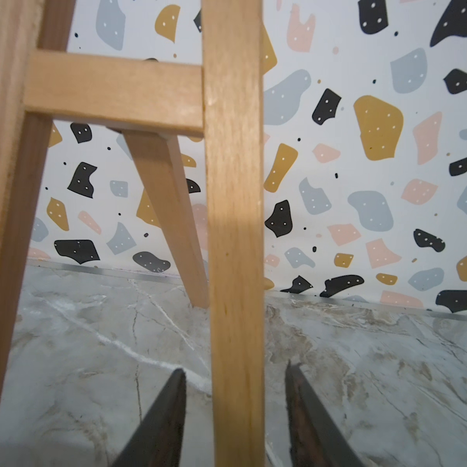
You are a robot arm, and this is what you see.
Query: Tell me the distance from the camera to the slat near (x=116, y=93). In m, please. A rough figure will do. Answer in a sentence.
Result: The slat near (x=116, y=93) has a depth from the camera of 0.08 m.
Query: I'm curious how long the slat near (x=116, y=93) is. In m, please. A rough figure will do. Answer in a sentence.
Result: In the real world, the longest dimension of the slat near (x=116, y=93) is about 0.06 m.
